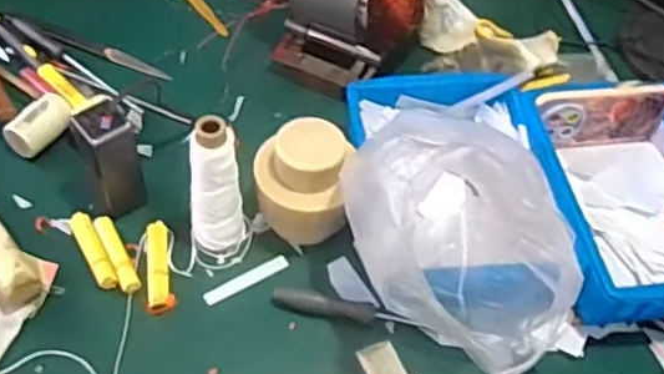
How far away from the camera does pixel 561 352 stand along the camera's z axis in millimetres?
766

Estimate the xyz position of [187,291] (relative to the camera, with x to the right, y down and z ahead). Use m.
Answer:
(-0.151, 0.109, 0.768)

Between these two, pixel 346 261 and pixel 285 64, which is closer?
pixel 346 261

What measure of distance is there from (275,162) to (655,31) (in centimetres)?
59.4

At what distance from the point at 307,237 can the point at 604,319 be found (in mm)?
311

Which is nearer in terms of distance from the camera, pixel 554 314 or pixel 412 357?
pixel 554 314

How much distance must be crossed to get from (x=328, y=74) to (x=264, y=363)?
0.389 meters

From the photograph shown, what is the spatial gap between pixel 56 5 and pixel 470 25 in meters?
0.578

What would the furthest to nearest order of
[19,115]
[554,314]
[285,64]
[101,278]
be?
[285,64]
[19,115]
[101,278]
[554,314]

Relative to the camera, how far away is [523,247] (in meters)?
0.729

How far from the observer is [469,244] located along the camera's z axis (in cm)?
72.9

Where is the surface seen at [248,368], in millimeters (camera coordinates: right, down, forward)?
(-85, 185, 749)

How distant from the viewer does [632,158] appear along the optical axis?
888 mm

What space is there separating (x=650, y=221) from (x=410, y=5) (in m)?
0.357

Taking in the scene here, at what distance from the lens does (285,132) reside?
76.3cm

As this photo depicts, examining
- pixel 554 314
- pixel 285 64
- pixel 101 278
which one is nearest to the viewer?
pixel 554 314

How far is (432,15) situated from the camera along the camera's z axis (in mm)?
1031

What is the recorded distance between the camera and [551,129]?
88.0 centimetres

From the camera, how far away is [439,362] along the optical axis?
750mm

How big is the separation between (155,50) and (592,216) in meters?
0.579

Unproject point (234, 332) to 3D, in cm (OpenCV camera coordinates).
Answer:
(-10.0, 15.0, 75.7)

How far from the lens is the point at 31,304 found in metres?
0.731

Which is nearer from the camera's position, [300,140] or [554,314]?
[554,314]
